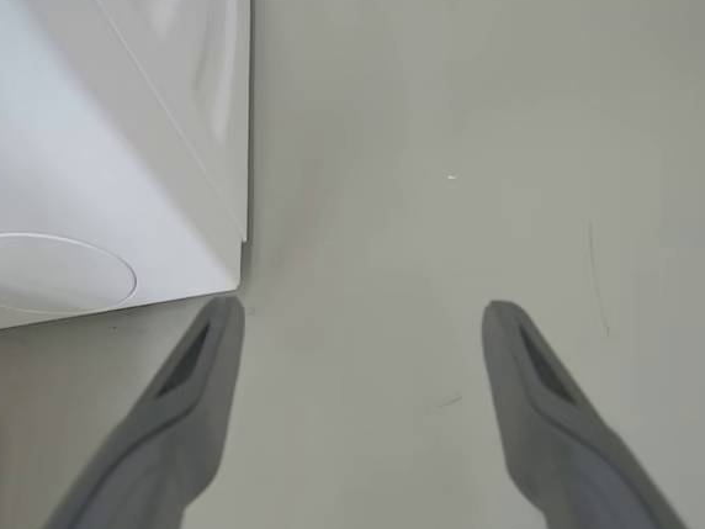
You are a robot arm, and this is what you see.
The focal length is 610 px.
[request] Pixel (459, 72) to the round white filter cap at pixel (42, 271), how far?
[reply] 33 cm
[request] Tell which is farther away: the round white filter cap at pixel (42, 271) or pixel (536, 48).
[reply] Pixel (536, 48)
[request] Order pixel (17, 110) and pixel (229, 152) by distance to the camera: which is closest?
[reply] Pixel (17, 110)
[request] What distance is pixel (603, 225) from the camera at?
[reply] 39 cm
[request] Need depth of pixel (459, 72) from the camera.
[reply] 47 cm
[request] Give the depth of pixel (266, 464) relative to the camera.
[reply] 37 cm
